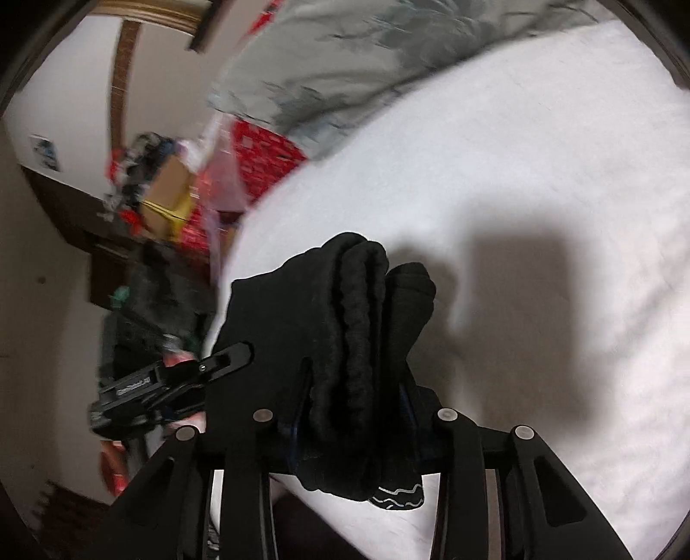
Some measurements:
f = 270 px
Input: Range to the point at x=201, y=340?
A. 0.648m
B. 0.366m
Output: A
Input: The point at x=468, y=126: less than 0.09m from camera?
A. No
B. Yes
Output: A
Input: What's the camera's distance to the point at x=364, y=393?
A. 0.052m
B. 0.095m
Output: B
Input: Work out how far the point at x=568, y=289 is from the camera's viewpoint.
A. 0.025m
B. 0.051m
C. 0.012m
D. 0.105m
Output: D
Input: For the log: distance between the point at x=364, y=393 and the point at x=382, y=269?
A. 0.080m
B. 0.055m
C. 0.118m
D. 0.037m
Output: B
